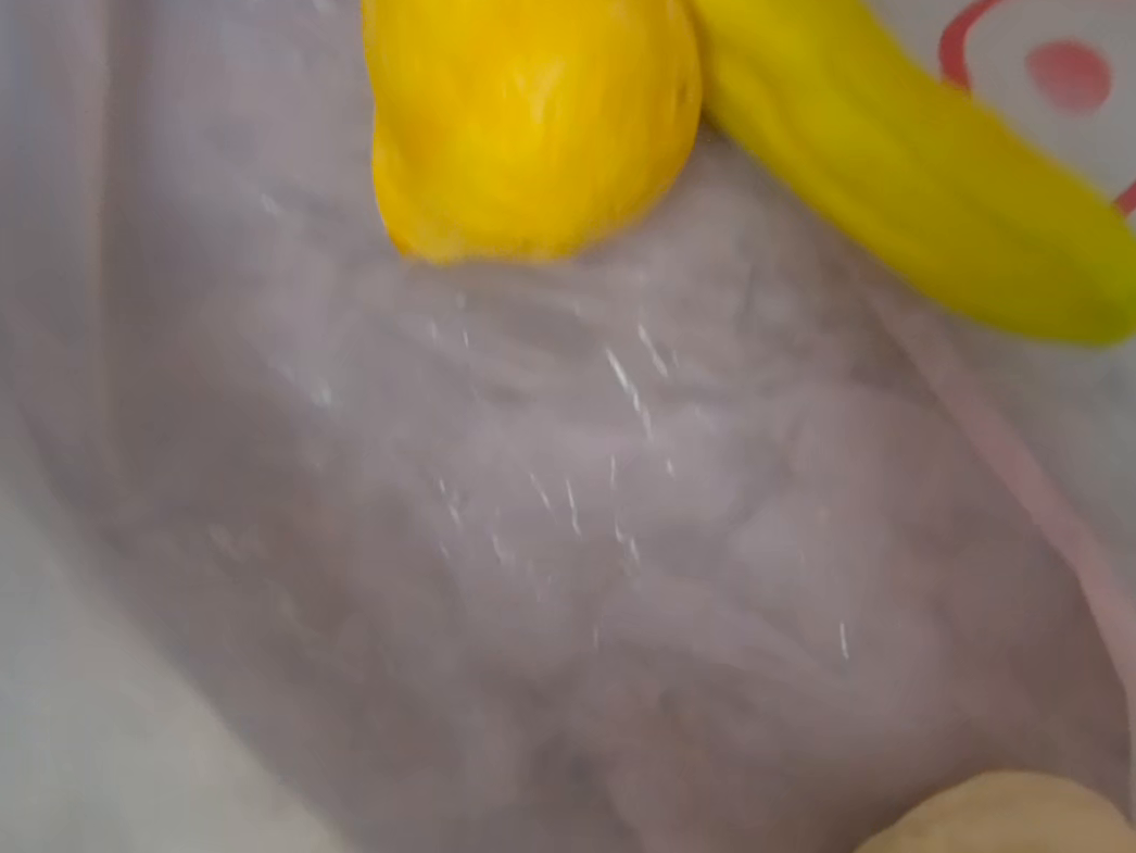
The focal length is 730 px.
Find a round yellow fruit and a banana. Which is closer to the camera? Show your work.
Round yellow fruit: at (528, 19), depth ≈ 9.9 cm
Banana: at (984, 222), depth ≈ 12.8 cm
Depths: 9.9 < 12.8
Answer: round yellow fruit
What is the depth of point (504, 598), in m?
0.151
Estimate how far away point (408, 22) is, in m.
0.098
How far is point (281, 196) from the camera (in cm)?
13.9
